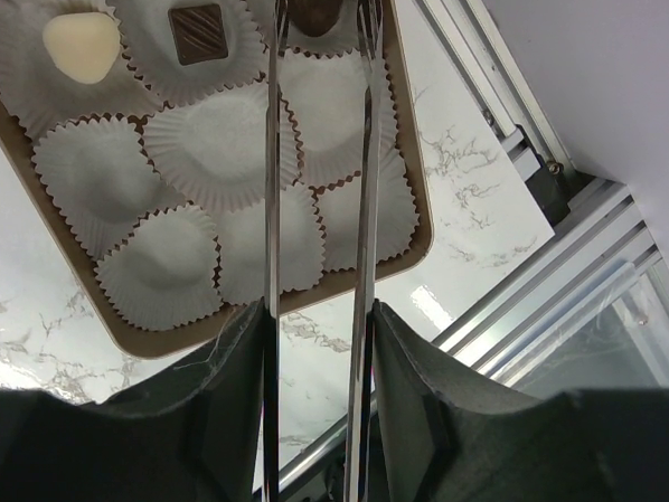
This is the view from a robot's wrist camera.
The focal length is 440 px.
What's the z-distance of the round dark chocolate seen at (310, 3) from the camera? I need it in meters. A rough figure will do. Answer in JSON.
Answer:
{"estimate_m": 0.22}
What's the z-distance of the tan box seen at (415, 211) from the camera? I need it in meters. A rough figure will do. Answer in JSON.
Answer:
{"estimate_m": 0.27}
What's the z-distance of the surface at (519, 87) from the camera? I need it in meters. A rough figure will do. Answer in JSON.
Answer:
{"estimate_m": 0.33}
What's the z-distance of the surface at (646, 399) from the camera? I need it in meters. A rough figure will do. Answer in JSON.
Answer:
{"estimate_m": 0.03}
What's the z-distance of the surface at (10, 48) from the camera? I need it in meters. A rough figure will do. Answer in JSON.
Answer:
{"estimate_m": 0.19}
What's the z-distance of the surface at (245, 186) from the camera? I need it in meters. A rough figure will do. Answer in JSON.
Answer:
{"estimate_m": 0.24}
